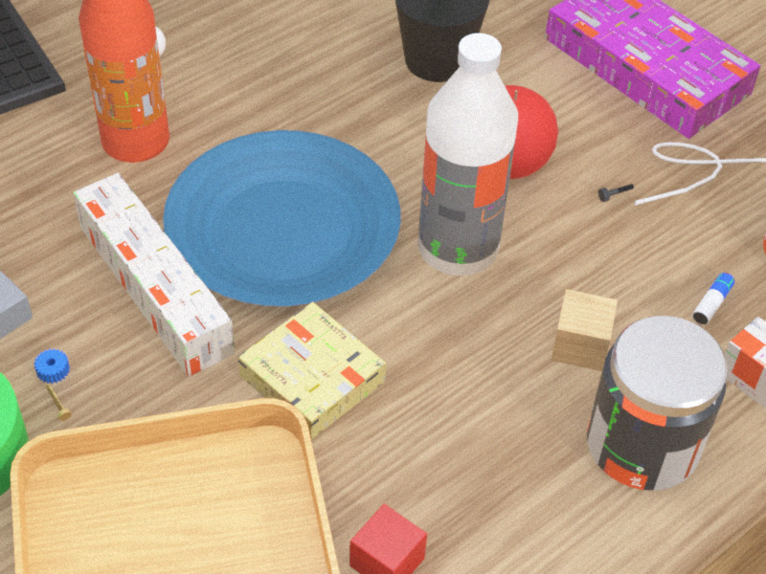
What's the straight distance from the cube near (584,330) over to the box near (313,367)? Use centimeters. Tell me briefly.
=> roughly 20.7 cm
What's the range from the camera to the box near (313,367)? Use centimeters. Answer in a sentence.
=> The box near (313,367) sits about 102.4 cm away.
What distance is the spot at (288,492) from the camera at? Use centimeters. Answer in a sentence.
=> The camera is 98.2 cm from the spot at (288,492).
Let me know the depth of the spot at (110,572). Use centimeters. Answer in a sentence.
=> The depth is 93.8 cm.
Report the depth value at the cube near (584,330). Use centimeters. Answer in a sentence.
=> I'd say 103.5 cm.
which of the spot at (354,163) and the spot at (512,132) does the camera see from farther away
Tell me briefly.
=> Probably the spot at (354,163).
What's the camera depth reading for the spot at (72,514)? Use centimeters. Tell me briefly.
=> Maybe 96.6 cm.
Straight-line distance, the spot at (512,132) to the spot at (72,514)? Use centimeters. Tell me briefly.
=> 42.2 cm or so.
